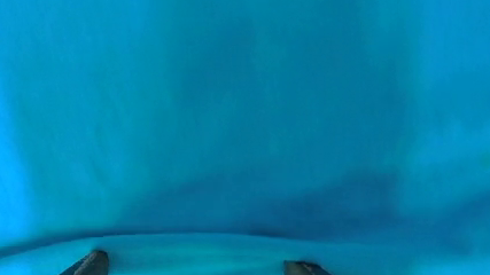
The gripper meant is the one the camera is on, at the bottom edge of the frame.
Determine whether the turquoise cloth near <209, 103> is within 0.02 m of the end-effector fingertips. (yes/no) Answer: no
